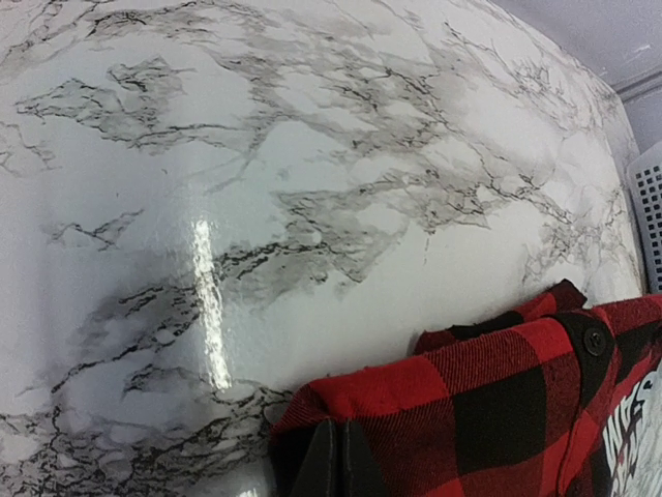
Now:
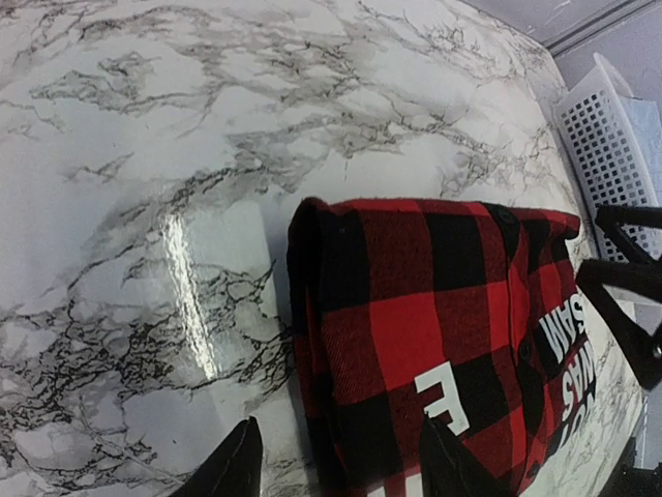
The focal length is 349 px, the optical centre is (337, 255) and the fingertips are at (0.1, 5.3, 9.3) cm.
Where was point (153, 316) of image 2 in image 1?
[163, 439]
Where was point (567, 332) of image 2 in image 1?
[622, 425]
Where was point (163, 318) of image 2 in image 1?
[177, 443]
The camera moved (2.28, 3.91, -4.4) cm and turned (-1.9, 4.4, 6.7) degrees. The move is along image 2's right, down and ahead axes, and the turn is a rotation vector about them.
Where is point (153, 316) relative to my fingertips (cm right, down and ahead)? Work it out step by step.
In image 1: (163, 439)
Lens distortion: too large to triangulate
Depth ≈ 13.8 cm
Right of the camera ≈ -8.1 cm
Down from the camera ≈ 2.7 cm
Offset = (right, down, depth) − fingertips = (-8.1, 2.7, 13.8) − (0.1, 5.3, 9.3) = (-8.2, -2.6, 4.5) cm
Is that point where the fingertips would close? no
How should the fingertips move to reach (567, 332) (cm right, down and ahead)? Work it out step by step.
In image 1: (622, 425)
Lens distortion: too large to triangulate
Depth ≈ 23.4 cm
Right of the camera ≈ 18.4 cm
Down from the camera ≈ 6.2 cm
Offset = (right, down, depth) − fingertips = (18.4, 6.2, 23.4) − (0.1, 5.3, 9.3) = (18.3, 0.9, 14.1) cm
Is that point where the fingertips would close? no
